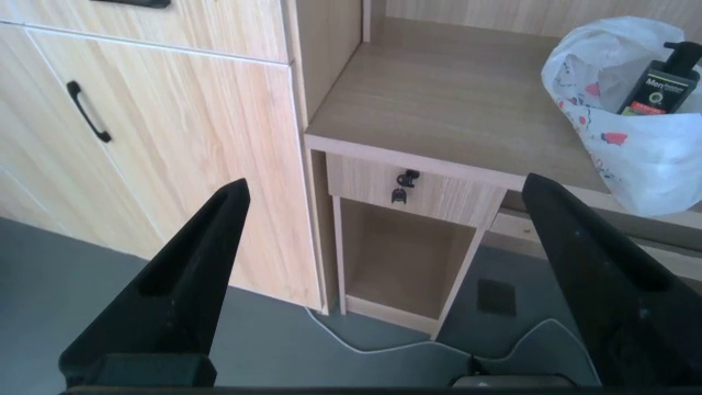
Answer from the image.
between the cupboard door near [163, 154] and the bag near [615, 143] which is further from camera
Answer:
The cupboard door.
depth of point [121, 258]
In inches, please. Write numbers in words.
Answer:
Forty-eight inches.
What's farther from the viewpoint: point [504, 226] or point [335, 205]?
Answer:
Point [335, 205].
